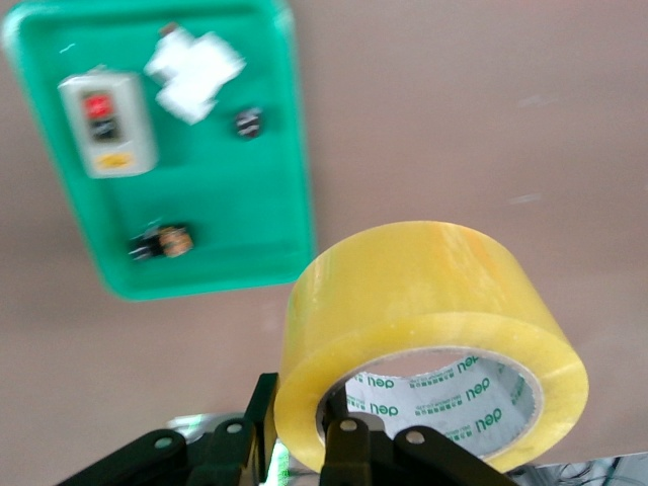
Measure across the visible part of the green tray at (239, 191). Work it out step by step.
True span ≈ 27.2 cm
Opposite edges: (50, 154), (302, 128)
Span in the image = √((302 - 50)² + (154 - 128)²) = 253 px
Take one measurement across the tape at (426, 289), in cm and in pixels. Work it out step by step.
True span ≈ 8.6 cm
Opposite edges: (284, 345), (571, 347)
Span in the image = √((571 - 284)² + (347 - 345)²) = 287 px
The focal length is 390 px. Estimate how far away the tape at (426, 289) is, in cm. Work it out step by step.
Depth = focal length · true span / span in the image = 390 · 8.6 / 287 = 11.7 cm
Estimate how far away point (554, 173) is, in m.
0.513
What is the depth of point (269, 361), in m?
0.614
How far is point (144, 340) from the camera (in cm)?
57.2
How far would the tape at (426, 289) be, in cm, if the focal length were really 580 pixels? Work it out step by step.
Depth = focal length · true span / span in the image = 580 · 8.6 / 287 = 17.4 cm
